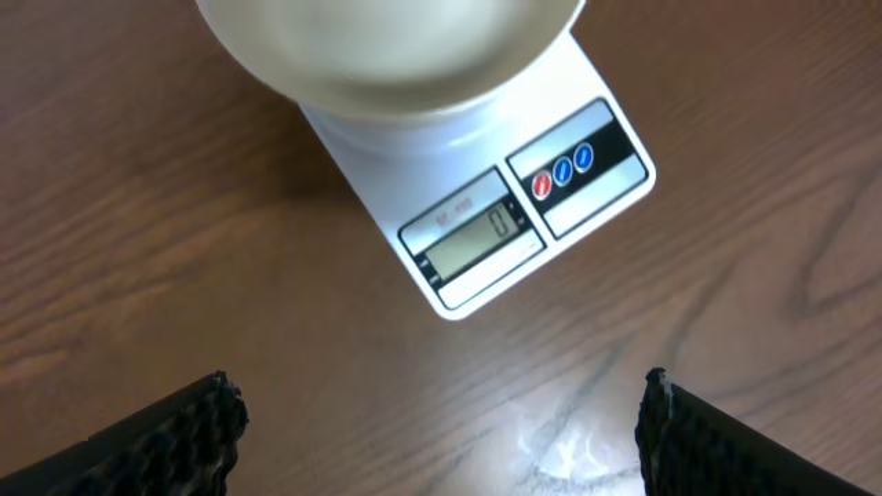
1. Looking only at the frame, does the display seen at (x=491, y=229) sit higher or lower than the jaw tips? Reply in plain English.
In the frame, the display seen at (x=491, y=229) appears higher than the jaw tips.
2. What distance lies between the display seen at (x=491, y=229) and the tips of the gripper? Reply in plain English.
Roughly 6.5 in.
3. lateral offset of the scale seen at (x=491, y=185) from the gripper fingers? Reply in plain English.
Just about 1.0 in to the right.
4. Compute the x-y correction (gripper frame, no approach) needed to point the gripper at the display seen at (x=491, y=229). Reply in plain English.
It's 1.0 in to the right and 1.2 in down.
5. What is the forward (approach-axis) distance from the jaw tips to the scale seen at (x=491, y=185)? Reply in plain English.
Close to 6.7 in.
